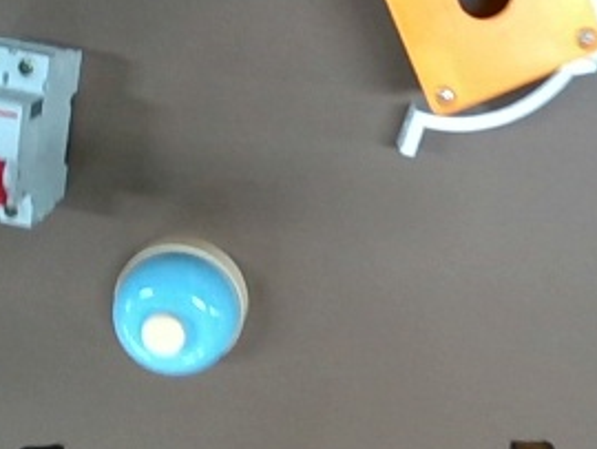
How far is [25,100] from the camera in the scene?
350 millimetres

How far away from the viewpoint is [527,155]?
1.293ft

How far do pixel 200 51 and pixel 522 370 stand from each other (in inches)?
8.73

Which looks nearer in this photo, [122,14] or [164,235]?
[122,14]

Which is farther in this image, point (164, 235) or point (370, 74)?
point (164, 235)

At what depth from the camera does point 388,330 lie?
1.406 feet

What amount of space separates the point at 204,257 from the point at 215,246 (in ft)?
0.045

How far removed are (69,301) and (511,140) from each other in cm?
23.3

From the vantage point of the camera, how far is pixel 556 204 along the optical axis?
0.400 m

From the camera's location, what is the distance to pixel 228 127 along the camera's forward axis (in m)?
0.405

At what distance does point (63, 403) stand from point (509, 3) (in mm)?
305

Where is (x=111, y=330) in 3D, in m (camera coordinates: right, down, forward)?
(-0.094, 0.053, 0.444)

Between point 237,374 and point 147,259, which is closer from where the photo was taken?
point 147,259

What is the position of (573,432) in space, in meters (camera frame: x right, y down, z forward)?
(0.140, 0.105, 0.435)

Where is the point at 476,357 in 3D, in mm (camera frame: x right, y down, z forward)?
(89, 66, 428)

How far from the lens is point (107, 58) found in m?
0.401

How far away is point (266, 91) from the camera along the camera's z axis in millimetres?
398

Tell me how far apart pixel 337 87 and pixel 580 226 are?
13.3cm

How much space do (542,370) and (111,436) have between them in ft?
0.739

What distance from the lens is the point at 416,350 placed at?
430 millimetres

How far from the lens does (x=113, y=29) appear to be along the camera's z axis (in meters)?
0.396
